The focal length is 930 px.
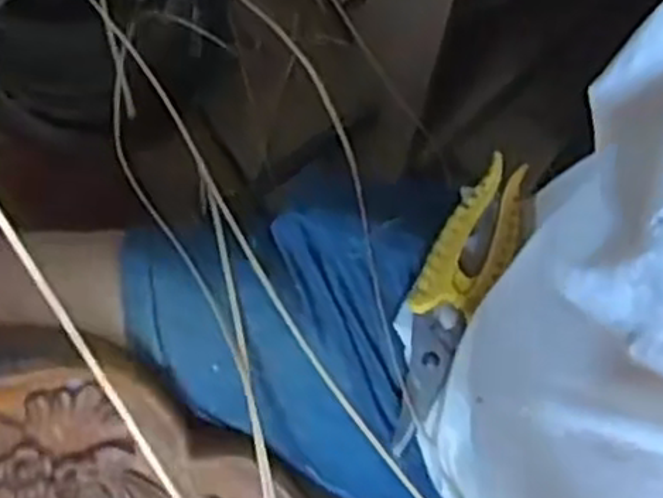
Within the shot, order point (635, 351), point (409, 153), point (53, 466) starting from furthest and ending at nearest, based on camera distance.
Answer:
point (409, 153) → point (53, 466) → point (635, 351)

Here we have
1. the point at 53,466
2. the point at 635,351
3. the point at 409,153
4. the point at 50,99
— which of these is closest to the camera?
the point at 635,351

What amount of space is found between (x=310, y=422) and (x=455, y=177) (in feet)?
1.586

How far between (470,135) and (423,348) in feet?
1.630

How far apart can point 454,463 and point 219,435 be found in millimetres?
139

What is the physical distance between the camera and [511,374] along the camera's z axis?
425mm

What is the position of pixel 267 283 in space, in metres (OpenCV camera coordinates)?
(-0.036, 0.020, 0.530)

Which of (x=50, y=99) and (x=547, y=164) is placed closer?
(x=50, y=99)

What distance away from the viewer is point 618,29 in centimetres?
102.6

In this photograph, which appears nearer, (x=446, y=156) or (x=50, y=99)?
(x=50, y=99)

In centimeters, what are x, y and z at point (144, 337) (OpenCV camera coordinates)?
(-10.5, 5.0, 52.5)

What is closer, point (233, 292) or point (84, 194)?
point (233, 292)

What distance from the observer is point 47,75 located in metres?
0.841

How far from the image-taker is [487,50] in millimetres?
1003

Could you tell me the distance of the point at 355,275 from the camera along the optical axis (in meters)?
0.541

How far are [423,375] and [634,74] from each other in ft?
0.734

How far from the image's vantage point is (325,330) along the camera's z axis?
530 mm

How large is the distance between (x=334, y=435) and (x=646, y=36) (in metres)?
0.307

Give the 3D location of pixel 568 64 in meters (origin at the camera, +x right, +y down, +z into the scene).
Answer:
(0.264, -0.205, 1.028)

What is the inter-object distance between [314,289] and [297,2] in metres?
0.576

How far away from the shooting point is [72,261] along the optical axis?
532mm

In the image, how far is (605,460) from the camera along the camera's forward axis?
1.176 ft

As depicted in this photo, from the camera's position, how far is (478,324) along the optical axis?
1.590 ft
